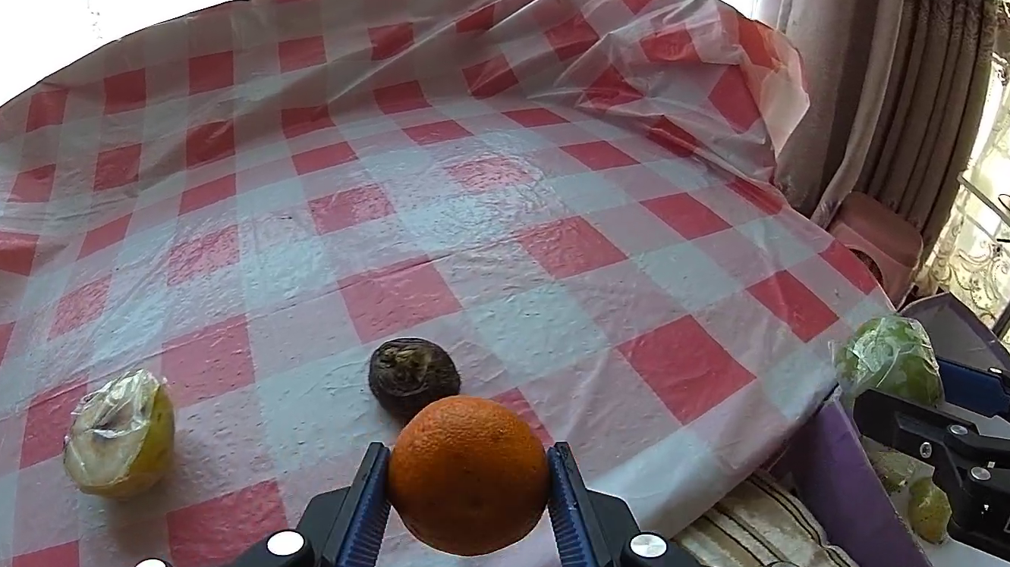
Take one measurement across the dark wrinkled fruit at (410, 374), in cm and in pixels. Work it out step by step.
Actual size ≈ 3.7 cm
Edge pixels: (373, 395), (448, 353)
Apparent size = √((448 − 373)² + (395 − 353)²) = 86 px
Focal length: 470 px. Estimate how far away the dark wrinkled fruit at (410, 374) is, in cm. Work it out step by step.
Depth = focal length × actual size ÷ apparent size = 470 × 3.7 ÷ 86 = 20.2 cm
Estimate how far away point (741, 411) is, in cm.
19.8
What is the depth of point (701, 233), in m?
0.304
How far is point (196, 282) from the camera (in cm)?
27.0
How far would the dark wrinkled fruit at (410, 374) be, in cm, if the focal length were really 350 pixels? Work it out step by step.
Depth = focal length × actual size ÷ apparent size = 350 × 3.7 ÷ 86 = 15.1 cm
